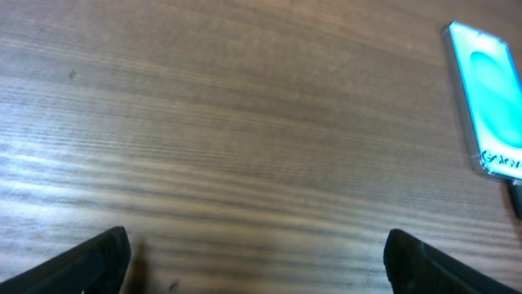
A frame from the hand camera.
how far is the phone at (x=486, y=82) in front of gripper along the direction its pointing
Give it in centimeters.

approx. 15.0 cm

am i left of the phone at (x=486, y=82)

yes

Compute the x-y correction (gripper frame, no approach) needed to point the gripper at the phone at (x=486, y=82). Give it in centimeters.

18.8 cm to the right; 2.5 cm up

